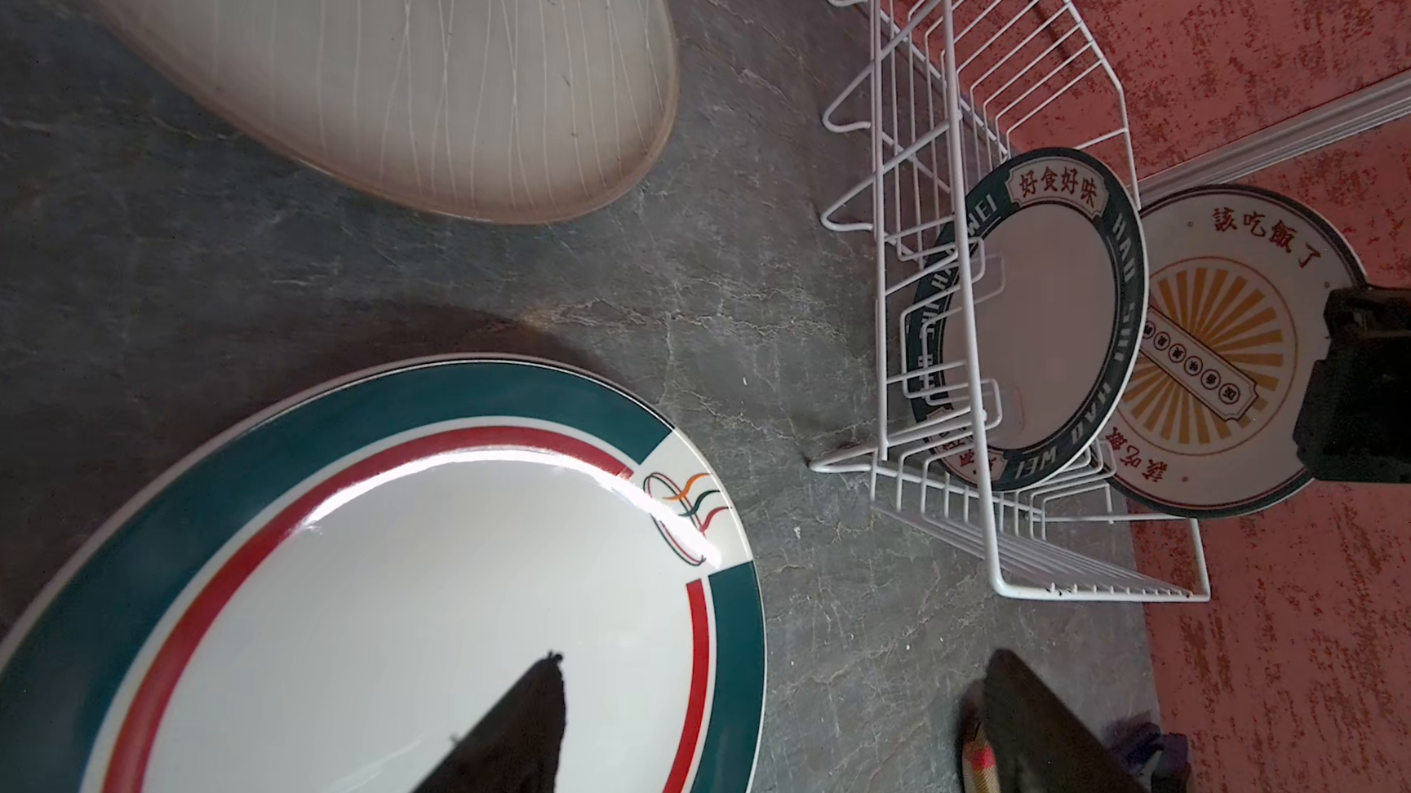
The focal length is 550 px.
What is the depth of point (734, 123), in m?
0.324
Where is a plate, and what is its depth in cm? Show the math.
Pixel: (1251, 259)
Edges: (1209, 515), (1264, 190)
Size in pixels = sqrt((1264 - 1209)^2 + (515 - 190)^2) = 330 px
True size ≈ 18.3 cm
Distance from the camera = focal length * true size / size in pixels = 550 * 18.3 / 330 = 30.5 cm
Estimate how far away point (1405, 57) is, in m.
0.577
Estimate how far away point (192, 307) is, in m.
0.153
